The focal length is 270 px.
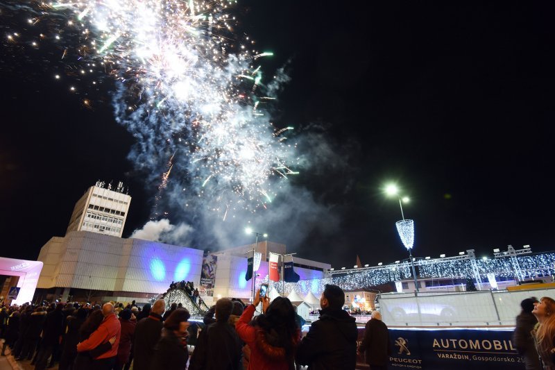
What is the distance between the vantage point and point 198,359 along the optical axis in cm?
324

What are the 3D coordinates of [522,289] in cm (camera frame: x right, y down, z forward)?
(843, 359, 916)

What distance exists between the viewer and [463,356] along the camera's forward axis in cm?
709

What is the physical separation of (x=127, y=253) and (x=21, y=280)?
19.1 meters

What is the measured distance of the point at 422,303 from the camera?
9.52m

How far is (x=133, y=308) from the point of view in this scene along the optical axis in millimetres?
10328

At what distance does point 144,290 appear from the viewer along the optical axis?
45.2 m

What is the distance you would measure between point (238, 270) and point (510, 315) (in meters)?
51.4

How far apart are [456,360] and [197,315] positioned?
13664 mm

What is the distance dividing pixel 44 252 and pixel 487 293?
222ft

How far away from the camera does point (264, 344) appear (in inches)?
97.2

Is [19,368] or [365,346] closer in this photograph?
[365,346]

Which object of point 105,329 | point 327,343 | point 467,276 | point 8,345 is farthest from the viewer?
point 467,276

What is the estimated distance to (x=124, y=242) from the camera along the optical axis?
47219 millimetres

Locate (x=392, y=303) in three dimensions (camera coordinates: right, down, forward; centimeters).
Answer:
(429, 441, 992)

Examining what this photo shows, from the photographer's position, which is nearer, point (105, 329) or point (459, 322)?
point (105, 329)

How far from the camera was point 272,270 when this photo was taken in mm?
23875

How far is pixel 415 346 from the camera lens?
7859 millimetres

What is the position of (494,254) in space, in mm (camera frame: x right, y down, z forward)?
(25701, 8224, 31484)

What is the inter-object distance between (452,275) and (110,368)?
4660 cm

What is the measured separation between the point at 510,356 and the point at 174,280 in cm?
5152

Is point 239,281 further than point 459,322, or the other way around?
point 239,281

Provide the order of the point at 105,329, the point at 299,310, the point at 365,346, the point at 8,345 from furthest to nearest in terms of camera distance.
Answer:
1. the point at 299,310
2. the point at 8,345
3. the point at 365,346
4. the point at 105,329
